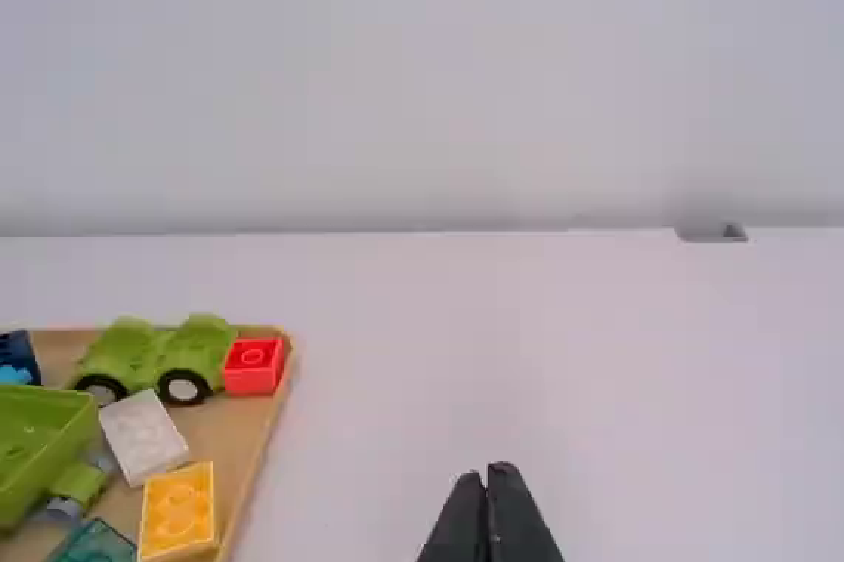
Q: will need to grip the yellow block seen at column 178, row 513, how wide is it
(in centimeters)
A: 3.3
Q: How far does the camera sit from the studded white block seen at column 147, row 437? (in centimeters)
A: 32.3
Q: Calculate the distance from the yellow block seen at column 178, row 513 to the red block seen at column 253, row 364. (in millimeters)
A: 110
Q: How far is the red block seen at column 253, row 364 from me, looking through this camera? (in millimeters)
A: 364
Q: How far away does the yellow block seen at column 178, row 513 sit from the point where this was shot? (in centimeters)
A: 27.1
